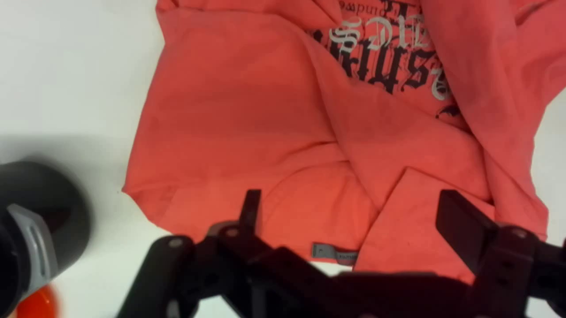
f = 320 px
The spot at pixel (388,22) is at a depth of 25.2 centimeters.
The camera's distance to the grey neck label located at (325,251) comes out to 29.3 centimeters.
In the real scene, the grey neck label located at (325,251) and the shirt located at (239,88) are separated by 16.1 centimeters, point to point.
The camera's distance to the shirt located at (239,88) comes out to 25.4 centimeters.
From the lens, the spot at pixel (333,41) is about 25.7 centimeters away.
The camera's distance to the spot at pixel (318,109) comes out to 26.0 centimeters.
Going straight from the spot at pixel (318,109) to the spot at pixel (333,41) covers 5.5 centimeters.
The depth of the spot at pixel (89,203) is 29.9 centimeters.
